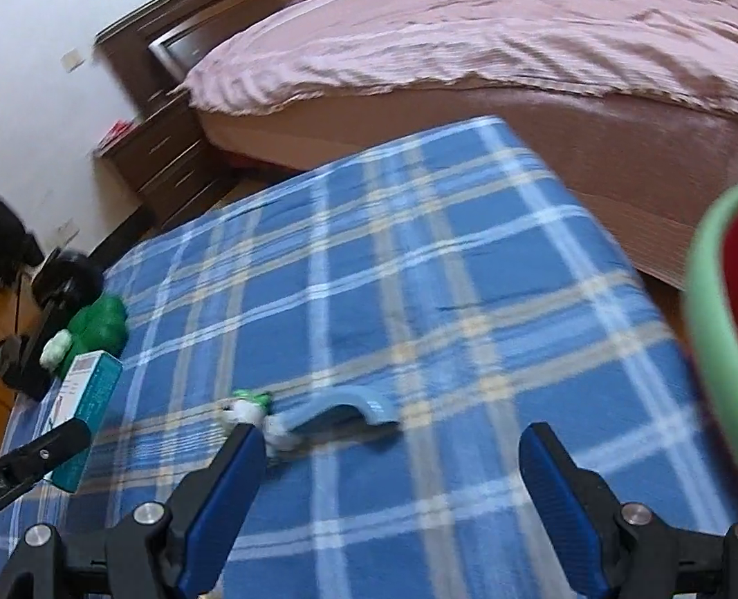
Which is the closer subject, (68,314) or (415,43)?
(68,314)

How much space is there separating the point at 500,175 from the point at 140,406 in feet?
0.99

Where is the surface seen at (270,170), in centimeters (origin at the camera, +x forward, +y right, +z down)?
(152.8, -37.6, -48.7)

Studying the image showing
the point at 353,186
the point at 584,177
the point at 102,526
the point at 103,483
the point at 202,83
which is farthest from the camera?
the point at 202,83

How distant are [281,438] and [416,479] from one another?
6.6 cm

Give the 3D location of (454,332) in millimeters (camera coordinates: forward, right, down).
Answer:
(210, 43, 17)

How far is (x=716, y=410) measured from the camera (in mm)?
116

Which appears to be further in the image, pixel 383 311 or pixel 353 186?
pixel 353 186

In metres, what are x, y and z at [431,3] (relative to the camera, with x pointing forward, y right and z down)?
(1.200, 0.202, -1.029)

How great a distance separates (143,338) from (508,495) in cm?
29.5

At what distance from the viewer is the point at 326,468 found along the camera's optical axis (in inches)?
7.28

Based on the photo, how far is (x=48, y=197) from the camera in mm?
1500

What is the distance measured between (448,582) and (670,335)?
0.15m

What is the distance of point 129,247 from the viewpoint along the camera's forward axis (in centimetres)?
187.2

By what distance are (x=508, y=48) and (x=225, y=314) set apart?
2.263ft

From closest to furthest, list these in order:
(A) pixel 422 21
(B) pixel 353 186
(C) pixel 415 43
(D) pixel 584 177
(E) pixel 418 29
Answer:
1. (B) pixel 353 186
2. (D) pixel 584 177
3. (C) pixel 415 43
4. (E) pixel 418 29
5. (A) pixel 422 21

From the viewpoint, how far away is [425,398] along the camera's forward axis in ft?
0.63

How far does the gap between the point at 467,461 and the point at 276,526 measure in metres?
0.09

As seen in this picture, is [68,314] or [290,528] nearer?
[290,528]

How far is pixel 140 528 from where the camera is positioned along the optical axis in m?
0.07

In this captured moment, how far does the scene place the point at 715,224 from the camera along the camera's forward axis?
158mm

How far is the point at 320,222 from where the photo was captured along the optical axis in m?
0.32

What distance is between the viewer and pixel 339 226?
0.31 m
